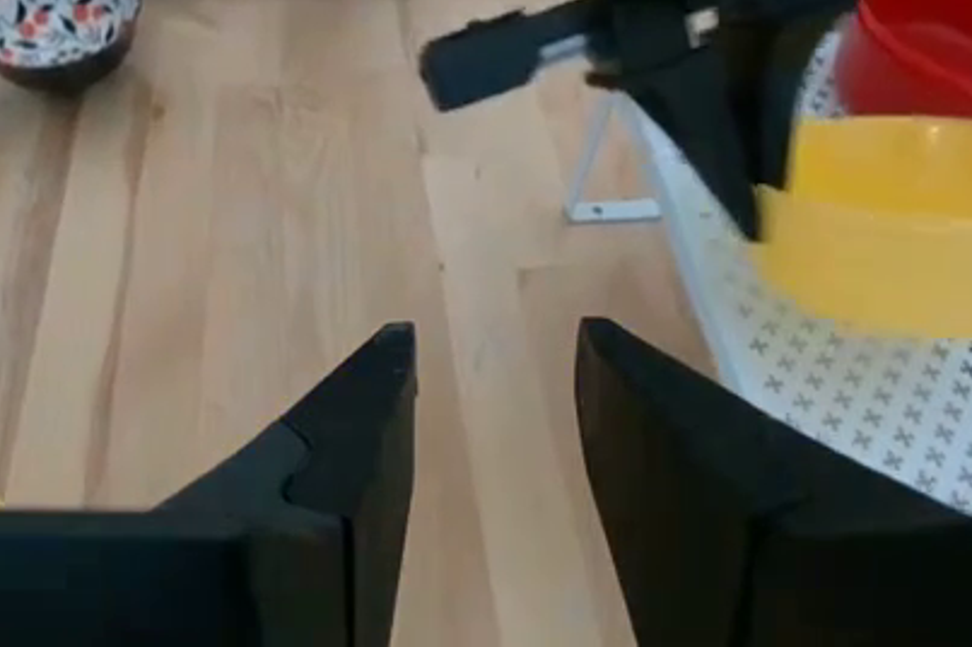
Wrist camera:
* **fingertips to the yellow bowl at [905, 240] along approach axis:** 12.2cm
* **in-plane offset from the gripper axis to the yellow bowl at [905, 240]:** right 13.8cm and down 3.3cm
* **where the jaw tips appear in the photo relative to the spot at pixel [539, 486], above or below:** above
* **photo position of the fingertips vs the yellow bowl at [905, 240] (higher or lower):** lower
